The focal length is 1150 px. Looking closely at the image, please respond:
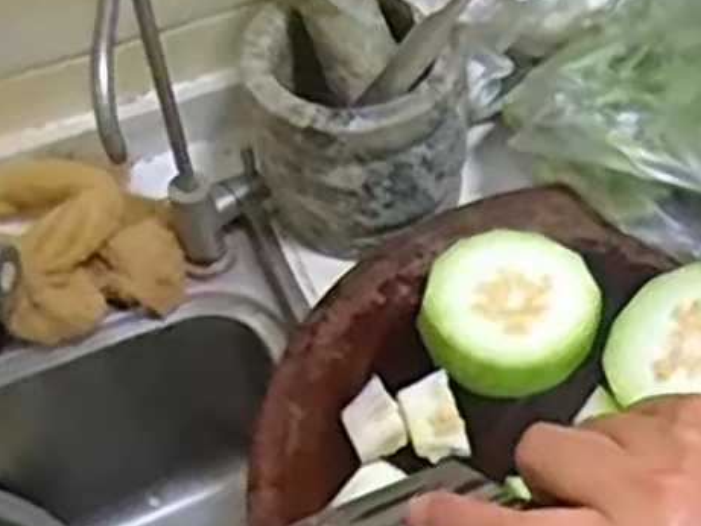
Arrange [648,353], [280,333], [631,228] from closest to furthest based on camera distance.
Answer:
1. [648,353]
2. [631,228]
3. [280,333]

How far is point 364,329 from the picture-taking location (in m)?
0.67

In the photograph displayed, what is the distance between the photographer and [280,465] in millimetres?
633

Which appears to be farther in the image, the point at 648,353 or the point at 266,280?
the point at 266,280

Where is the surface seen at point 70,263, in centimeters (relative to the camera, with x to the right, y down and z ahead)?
(-17.1, 0.0, 72.8)

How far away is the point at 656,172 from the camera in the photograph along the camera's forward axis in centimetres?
67.8

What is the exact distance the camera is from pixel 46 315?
0.73 metres

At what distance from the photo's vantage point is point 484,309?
649mm

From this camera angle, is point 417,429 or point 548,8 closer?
point 417,429

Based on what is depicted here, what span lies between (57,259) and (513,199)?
0.937 ft

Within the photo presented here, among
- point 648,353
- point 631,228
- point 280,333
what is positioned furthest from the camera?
point 280,333

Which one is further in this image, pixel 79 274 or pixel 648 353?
pixel 79 274

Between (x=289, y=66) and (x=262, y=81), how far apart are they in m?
0.05

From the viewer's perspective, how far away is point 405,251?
0.71m

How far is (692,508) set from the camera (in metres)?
0.35

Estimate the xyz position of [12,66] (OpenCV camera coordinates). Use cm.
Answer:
(-20.8, -12.2, 73.3)

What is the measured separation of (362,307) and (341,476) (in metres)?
0.11

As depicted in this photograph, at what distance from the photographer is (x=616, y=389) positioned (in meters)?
0.61

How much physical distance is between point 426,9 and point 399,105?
6.9cm

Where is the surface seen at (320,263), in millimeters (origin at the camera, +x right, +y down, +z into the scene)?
(-20, 0, 770)

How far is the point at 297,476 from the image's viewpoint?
0.63 m

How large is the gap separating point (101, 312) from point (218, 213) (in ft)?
0.32

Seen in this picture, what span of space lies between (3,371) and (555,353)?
1.157 feet
